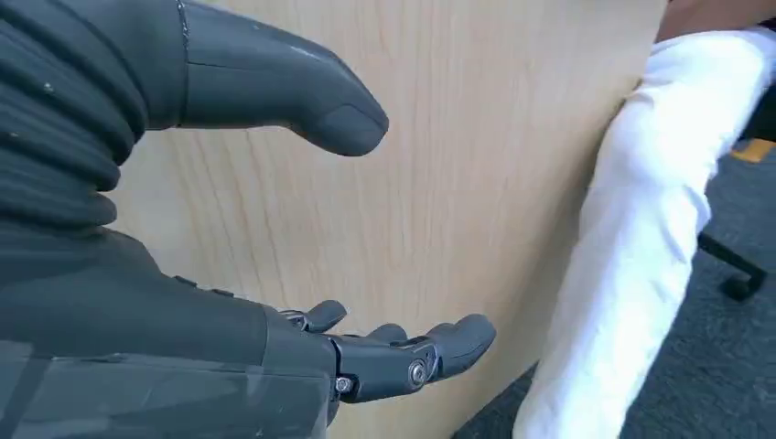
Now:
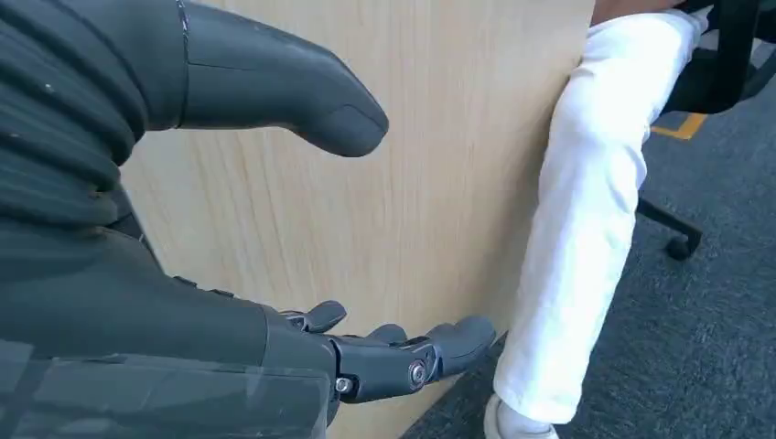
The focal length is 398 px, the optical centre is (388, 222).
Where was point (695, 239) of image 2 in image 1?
[758, 278]
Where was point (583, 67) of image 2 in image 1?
[641, 91]
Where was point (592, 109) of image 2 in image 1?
[649, 139]
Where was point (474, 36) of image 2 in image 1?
[517, 56]
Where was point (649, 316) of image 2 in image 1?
[697, 362]
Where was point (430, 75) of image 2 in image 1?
[463, 99]
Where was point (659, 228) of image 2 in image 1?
[715, 261]
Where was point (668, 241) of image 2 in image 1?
[725, 278]
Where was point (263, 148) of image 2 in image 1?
[265, 179]
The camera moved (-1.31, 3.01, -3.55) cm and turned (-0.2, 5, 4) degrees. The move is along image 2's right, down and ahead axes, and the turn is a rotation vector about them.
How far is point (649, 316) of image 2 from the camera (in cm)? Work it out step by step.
In image 1: (697, 362)
Lens distortion: small
Without the rotation = (697, 362) rotated by (0.2, -5, -4) degrees = (653, 333)
Shift in y = 333 − 316 = 17 px
Pixels from centre = 333 − 222 = 111 px
Depth = (focal length × move down − pixels from centre × move ahead) ÷ shift = (398 × 3.01 − 111 × (-3.55)) ÷ 17 = (1197.98 − (-394.05)) ÷ 17 = 1592.03 ÷ 17 = 93.6 cm
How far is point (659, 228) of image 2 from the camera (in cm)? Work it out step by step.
In image 1: (715, 261)
Lens distortion: small
Without the rotation = (715, 261) rotated by (0.2, -5, -4) degrees = (662, 237)
Shift in y = 237 − 228 = 9 px, too small to triangulate
Depth by eye ≈ 126.2 cm
